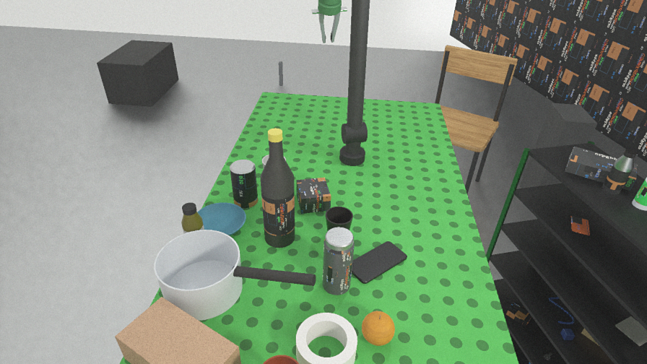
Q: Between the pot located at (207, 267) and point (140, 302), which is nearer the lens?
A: pot located at (207, 267)
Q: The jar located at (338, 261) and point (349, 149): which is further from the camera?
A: point (349, 149)
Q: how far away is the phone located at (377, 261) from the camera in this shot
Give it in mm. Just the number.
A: 977
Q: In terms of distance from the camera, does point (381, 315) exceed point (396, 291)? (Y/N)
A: N
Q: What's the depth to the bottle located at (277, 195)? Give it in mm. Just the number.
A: 921
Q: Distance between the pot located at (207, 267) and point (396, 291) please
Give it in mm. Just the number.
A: 431
